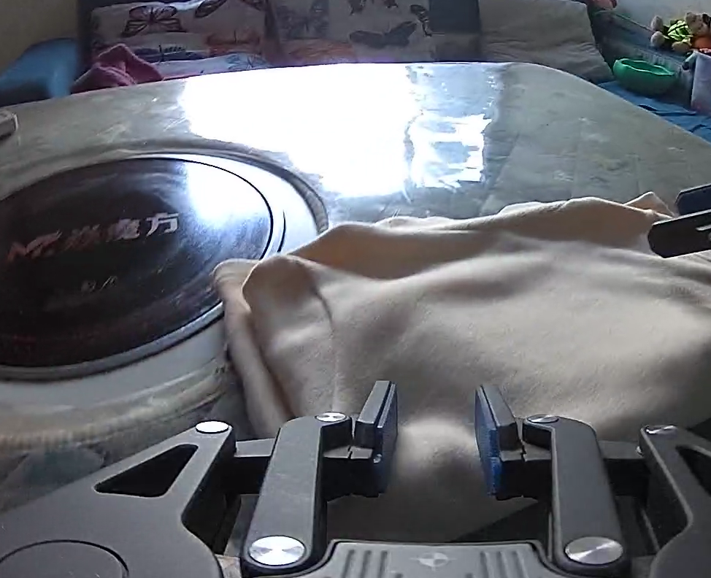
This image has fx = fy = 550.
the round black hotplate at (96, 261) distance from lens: 10.9 inches
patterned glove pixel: can't see any patterned glove
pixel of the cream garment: (506, 306)
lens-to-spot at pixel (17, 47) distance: 60.8 inches
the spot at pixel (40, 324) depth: 9.2 inches
